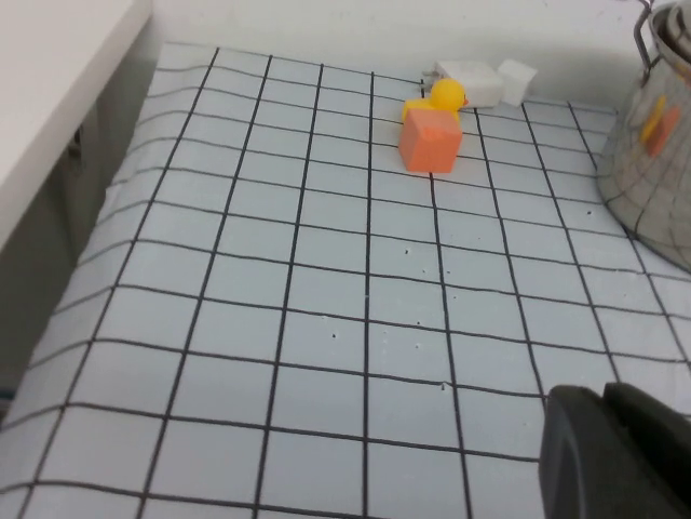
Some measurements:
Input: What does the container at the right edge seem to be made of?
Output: It seems to be made of shiny, silvery metal.
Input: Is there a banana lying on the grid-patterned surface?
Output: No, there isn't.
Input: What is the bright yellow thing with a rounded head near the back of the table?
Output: It looks like a rubber duck.
Input: What is the true 3D distance from the spot seen at column 54, row 76 to pixel column 533, row 63, in centimetres?
Output: 44.5 centimetres
